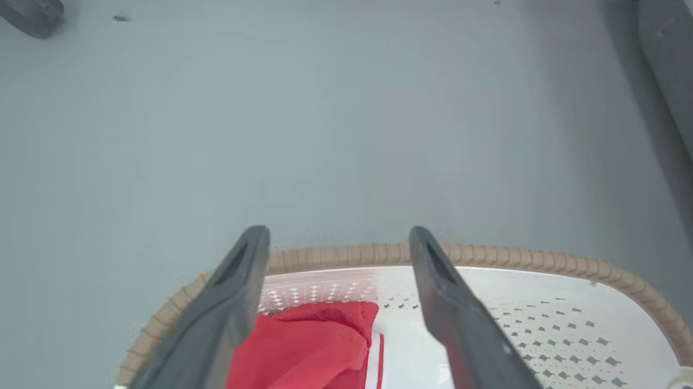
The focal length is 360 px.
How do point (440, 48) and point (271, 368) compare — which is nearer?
point (271, 368)

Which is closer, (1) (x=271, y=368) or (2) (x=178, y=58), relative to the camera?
(1) (x=271, y=368)

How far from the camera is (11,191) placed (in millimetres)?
303

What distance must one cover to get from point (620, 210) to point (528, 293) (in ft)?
0.847

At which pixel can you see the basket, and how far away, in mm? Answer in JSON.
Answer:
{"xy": [523, 261], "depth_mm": 188}

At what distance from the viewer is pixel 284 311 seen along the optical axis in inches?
10.01

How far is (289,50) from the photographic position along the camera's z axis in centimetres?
40.3

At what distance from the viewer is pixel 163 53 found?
1.240 ft

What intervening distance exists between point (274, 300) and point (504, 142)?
0.311m

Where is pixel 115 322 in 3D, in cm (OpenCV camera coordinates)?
(-19.4, 10.7, 27.8)

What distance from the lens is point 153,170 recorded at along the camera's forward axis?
0.331 metres

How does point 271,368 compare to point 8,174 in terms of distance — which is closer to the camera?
point 271,368

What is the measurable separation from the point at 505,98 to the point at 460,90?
0.055 metres

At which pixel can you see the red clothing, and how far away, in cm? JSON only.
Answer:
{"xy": [299, 383], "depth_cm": 19.3}

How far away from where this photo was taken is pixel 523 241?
0.359 meters

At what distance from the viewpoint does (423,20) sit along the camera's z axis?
1.466 ft

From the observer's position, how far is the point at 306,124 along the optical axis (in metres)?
0.372

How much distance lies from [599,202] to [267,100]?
14.82 inches

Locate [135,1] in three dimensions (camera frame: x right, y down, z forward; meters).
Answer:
(-0.237, -0.217, 0.398)
